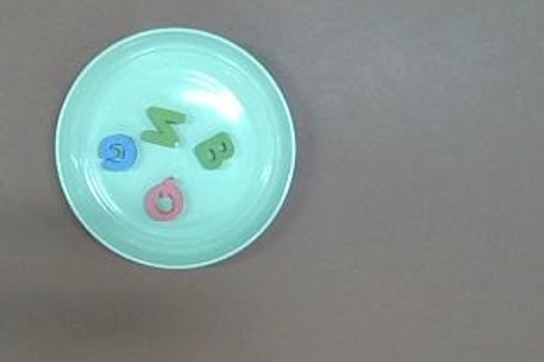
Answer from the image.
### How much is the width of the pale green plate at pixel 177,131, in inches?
I'd estimate 7.8 inches.

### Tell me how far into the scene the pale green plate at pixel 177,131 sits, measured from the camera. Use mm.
The depth is 561 millimeters.

